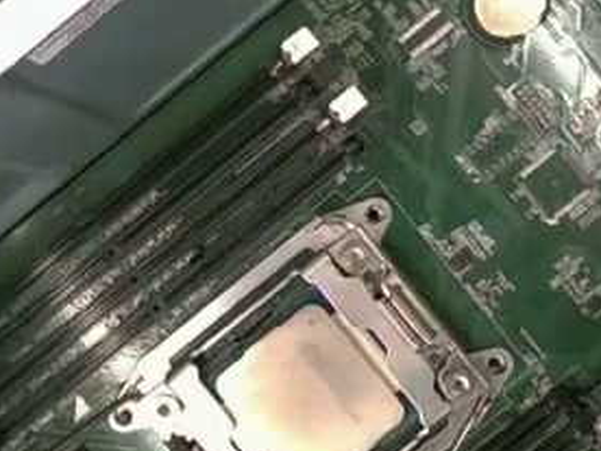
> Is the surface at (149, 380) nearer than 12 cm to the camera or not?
nope
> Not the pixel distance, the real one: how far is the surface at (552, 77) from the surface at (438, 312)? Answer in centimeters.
7.5 cm
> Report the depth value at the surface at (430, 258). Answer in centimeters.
25.2 cm
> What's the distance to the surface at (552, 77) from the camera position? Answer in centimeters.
25.0 cm
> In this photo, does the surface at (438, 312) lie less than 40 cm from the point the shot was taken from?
yep
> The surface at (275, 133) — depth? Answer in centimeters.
24.8 cm
